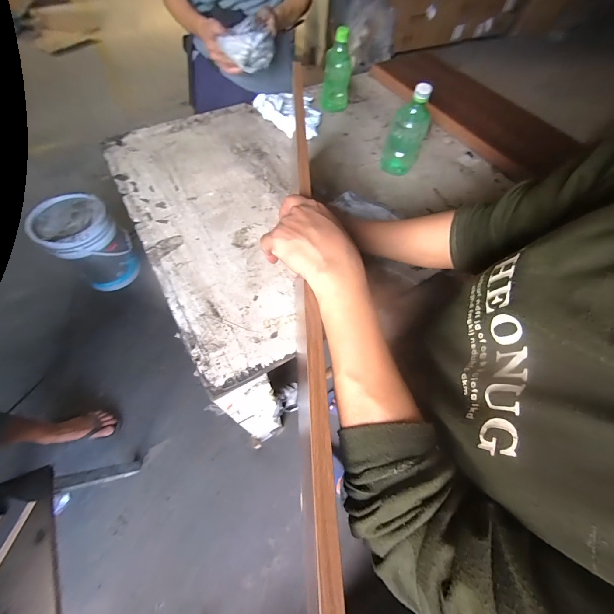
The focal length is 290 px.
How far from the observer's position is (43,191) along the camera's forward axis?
1846 mm

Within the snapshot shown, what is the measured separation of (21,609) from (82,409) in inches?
32.29

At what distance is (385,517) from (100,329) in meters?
1.564

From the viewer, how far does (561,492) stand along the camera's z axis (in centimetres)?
14.3

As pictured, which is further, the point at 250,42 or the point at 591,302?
the point at 250,42

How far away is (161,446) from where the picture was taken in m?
1.159

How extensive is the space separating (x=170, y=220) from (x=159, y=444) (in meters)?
0.956

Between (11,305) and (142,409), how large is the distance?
773 millimetres

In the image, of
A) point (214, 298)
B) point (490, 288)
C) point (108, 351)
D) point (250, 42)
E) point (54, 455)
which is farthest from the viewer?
point (108, 351)

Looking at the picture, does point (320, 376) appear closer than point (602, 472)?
No

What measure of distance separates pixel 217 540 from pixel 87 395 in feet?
2.626

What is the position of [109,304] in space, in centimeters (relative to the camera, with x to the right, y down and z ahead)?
(-98.6, -1.2, 143.5)

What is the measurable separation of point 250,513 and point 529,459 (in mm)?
1174

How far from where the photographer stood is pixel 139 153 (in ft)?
2.488

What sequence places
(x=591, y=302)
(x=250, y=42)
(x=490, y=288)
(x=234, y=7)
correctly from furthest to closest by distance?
(x=234, y=7), (x=250, y=42), (x=490, y=288), (x=591, y=302)

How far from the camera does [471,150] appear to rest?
0.831m

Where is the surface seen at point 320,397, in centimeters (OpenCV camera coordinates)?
(1.1, 7.2, 22.9)

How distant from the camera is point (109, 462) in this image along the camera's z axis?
110.8 cm

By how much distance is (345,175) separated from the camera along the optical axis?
750mm

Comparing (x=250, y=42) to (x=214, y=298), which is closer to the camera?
(x=214, y=298)

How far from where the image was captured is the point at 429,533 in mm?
172

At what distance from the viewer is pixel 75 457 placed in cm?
112.2

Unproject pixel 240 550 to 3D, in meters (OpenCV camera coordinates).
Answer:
(-0.234, 0.860, 1.016)
